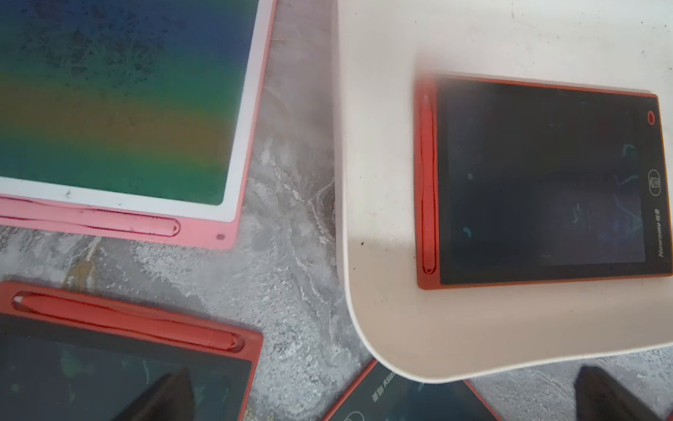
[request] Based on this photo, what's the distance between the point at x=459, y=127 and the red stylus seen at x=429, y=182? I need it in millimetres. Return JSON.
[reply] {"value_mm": 45}
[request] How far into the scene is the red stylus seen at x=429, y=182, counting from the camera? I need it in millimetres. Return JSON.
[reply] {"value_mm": 275}
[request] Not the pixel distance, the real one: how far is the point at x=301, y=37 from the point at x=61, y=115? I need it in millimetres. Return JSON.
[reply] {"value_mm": 149}
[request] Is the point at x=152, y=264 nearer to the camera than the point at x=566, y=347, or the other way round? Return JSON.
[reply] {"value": "point at x=566, y=347"}
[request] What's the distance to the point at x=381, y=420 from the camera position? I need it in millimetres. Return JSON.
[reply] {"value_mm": 273}
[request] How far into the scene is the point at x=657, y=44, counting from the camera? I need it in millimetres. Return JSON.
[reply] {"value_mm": 315}
